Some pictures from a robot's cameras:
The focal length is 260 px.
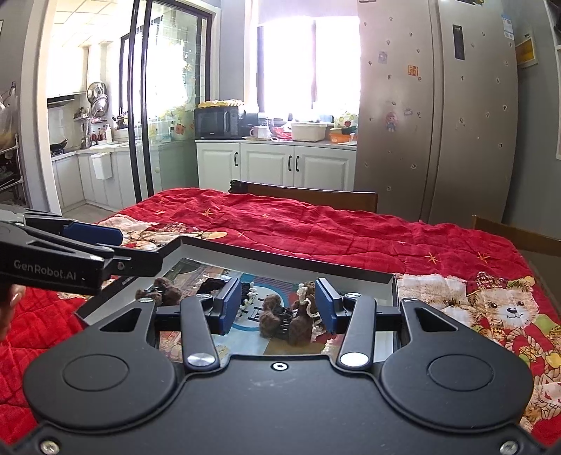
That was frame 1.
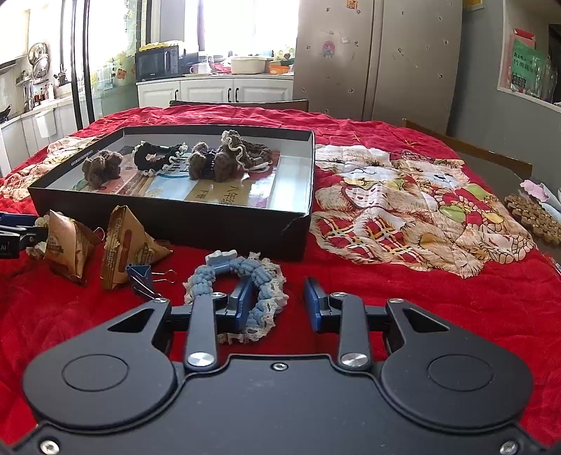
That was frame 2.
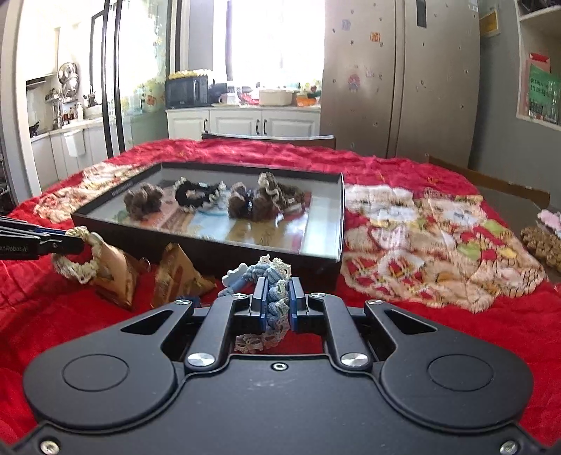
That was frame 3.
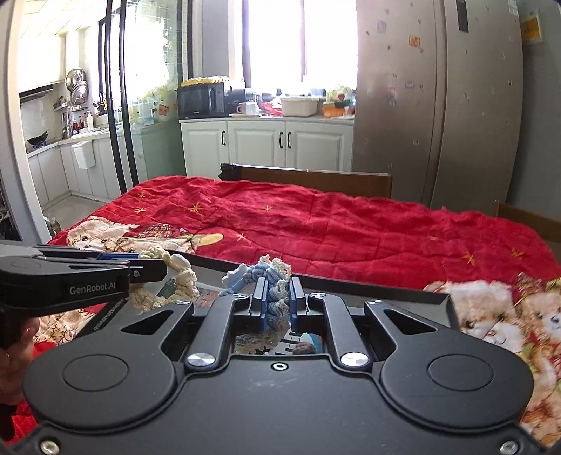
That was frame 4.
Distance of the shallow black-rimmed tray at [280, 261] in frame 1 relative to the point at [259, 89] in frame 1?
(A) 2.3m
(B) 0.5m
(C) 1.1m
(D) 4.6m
A
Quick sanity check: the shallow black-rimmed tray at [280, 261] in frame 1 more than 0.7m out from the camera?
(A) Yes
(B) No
B
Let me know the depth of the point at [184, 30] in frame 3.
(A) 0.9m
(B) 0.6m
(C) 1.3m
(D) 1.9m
D
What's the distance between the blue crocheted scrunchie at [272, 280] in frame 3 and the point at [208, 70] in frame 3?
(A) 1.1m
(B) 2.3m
B
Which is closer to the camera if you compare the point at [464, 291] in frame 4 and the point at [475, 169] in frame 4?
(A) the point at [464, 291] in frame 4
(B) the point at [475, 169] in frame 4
A
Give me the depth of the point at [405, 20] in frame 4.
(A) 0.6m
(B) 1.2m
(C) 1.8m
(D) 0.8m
D
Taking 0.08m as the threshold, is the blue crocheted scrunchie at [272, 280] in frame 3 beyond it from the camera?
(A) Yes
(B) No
A
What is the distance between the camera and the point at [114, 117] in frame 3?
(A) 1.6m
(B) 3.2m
A
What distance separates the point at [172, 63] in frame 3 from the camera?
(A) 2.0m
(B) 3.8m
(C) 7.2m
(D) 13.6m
A
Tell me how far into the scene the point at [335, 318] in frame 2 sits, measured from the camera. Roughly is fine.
0.1m
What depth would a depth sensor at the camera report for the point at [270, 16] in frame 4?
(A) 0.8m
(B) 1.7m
B
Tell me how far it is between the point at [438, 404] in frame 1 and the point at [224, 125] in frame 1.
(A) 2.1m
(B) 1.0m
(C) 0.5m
A
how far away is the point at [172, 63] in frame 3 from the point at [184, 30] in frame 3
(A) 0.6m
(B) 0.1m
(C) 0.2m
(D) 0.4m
D
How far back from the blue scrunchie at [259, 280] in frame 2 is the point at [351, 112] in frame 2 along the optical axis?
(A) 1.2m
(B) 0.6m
A
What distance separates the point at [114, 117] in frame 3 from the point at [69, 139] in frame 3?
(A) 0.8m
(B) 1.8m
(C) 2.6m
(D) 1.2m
D
